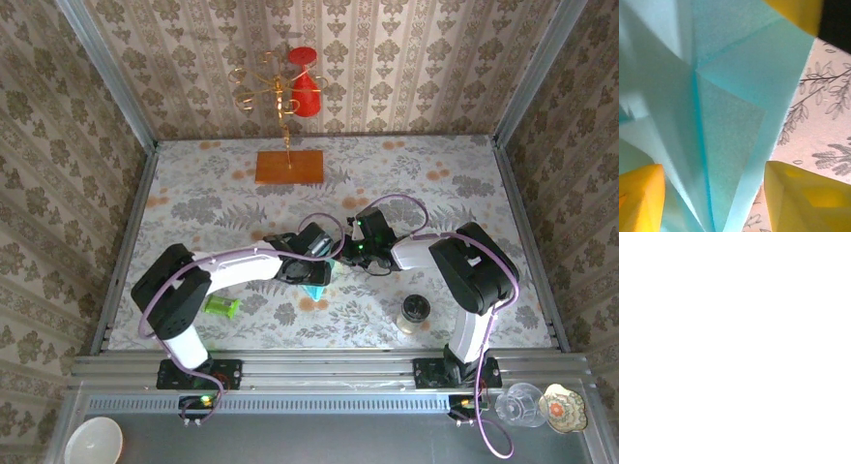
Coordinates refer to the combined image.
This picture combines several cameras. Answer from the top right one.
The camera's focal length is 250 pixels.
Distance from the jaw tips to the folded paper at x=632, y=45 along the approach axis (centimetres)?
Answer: about 2.8cm
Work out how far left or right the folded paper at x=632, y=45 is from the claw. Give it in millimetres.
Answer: left 33mm
